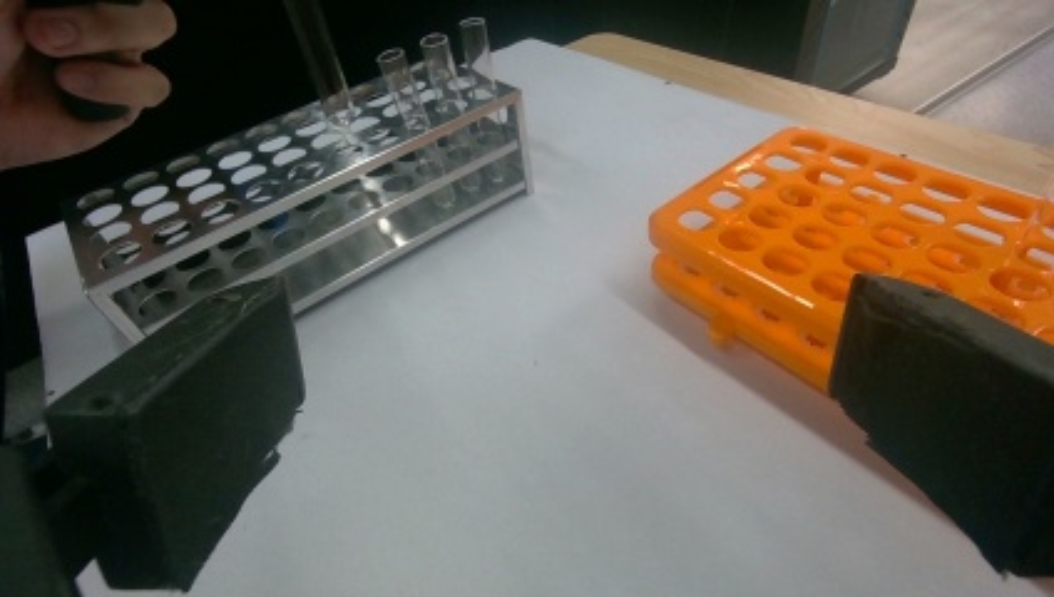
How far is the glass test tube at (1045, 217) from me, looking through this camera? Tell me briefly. I'd estimate 22.4 cm.
